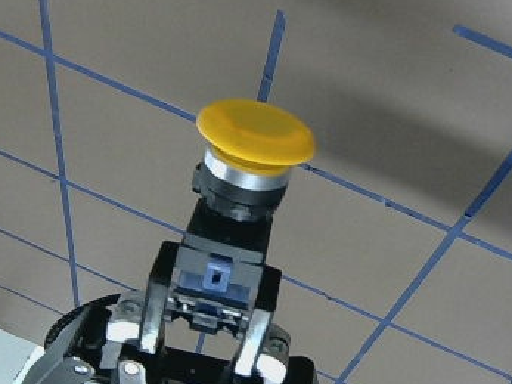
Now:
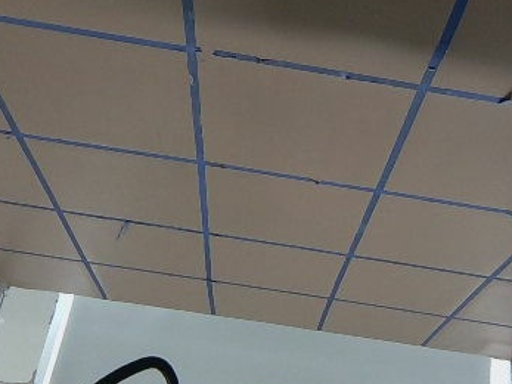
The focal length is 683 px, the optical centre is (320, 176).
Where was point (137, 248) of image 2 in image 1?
hidden
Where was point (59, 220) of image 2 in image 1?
[69, 273]
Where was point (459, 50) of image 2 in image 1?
[495, 206]
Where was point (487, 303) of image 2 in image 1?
out of view
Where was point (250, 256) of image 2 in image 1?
hidden
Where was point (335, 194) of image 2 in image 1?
[342, 314]
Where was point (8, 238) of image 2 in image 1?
[13, 278]
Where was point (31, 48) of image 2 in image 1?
[107, 106]
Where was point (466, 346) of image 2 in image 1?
out of view
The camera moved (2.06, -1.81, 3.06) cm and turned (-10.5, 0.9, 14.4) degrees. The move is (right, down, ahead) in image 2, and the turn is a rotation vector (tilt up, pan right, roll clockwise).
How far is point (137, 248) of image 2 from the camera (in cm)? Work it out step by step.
In image 1: hidden, so can't triangulate
Estimated depth ~ 120.3 cm
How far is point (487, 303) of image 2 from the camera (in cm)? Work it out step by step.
In image 1: out of view, so can't triangulate
Estimated depth ~ 124.6 cm
